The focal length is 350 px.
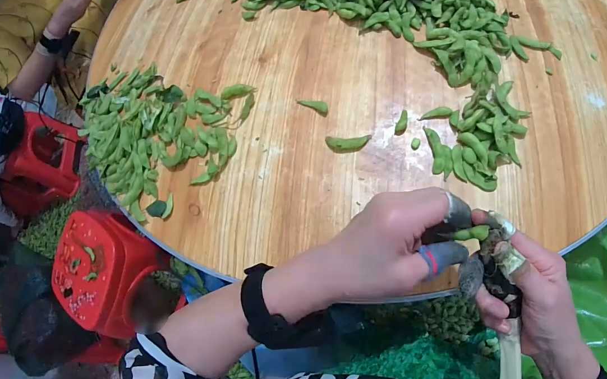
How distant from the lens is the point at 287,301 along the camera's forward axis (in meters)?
0.255

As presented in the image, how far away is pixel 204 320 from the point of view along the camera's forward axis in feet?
0.856

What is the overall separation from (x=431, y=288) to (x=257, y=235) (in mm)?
199

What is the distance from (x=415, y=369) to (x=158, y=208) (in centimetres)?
36.0

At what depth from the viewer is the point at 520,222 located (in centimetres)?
31.9

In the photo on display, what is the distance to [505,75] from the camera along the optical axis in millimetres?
373

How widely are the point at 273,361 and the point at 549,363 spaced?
13.03 inches

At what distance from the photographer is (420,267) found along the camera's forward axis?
0.774 feet

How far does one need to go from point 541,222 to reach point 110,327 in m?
1.000

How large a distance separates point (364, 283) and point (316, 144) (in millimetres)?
205

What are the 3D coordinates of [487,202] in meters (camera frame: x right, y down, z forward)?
(0.199, 0.011, 0.336)

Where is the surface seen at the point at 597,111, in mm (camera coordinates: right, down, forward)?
(381, -121, 328)

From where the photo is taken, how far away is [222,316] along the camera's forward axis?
26.3 centimetres

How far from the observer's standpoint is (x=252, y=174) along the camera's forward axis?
1.349 feet

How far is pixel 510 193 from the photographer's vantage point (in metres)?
0.332

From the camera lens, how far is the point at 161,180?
1.458 ft

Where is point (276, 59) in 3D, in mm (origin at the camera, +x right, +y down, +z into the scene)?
(-43, -180, 453)

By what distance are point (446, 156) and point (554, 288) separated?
190 mm
